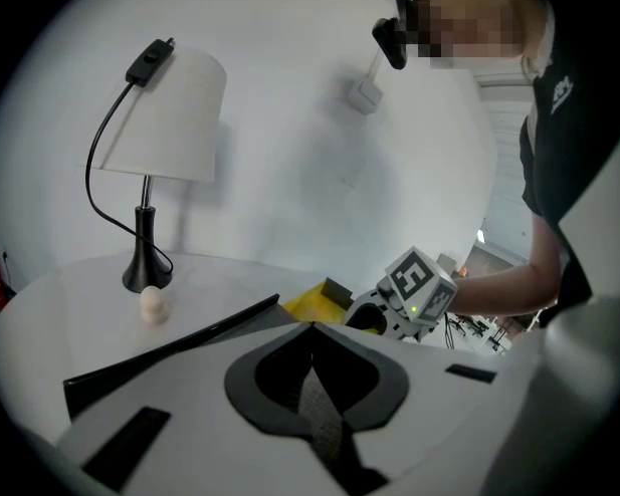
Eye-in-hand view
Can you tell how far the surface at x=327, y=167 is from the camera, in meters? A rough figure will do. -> The depth is 0.40 m.
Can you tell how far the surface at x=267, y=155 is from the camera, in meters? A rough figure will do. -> The depth is 0.34 m.
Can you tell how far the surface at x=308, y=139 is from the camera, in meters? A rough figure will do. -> The depth is 0.35 m.
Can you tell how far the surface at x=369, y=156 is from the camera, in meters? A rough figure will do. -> The depth is 0.43 m.
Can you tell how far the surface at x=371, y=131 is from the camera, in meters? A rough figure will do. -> The depth is 0.39 m.
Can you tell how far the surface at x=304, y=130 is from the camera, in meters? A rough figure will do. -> The depth is 0.34 m.
